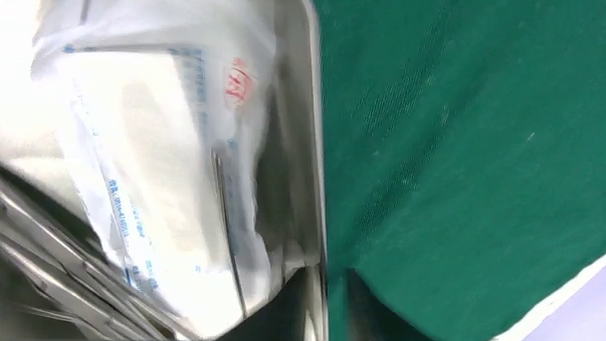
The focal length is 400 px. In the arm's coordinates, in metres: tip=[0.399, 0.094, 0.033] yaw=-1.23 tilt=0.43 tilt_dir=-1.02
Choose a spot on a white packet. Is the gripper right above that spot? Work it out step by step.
White packet: pixel (151, 153)
Spot straight below the gripper: (314, 255)
Error right in the image ≈ -0.043 m
Error up in the image ≈ 0.058 m
Image right, in the arm's axes = (cos(yaw), sin(yaw)) = (cos(-1.23), sin(-1.23)) = (0.334, -0.942)
Image up, in the arm's axes = (-sin(yaw), cos(yaw)) = (0.942, 0.334)
Move = error right × image right + error up × image up = -0.043 × (0.334, -0.942) + 0.058 × (0.942, 0.334) = (0.040, 0.060) m
Target = tip + move = (0.399, 0.094) + (0.040, 0.060) = (0.439, 0.154) m
Length of the move = √(0.040² + 0.060²) = 0.072 m
Lined up (within 0.02 m)? 0.072 ≥ 0.02, so no
